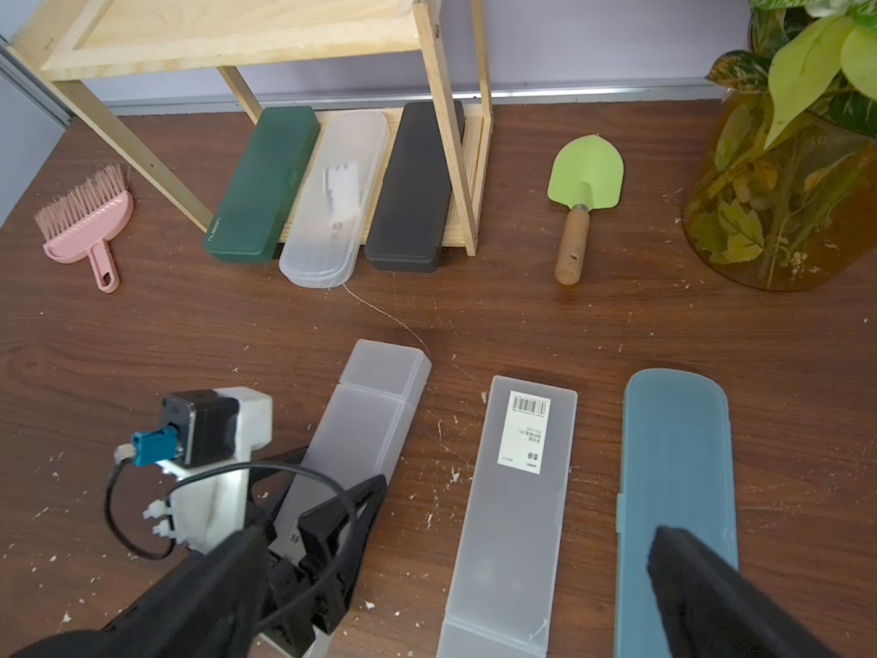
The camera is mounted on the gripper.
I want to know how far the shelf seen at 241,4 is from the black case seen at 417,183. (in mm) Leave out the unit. 203
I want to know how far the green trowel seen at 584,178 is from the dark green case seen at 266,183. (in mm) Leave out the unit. 358
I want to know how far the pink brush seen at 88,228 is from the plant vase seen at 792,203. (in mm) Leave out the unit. 789
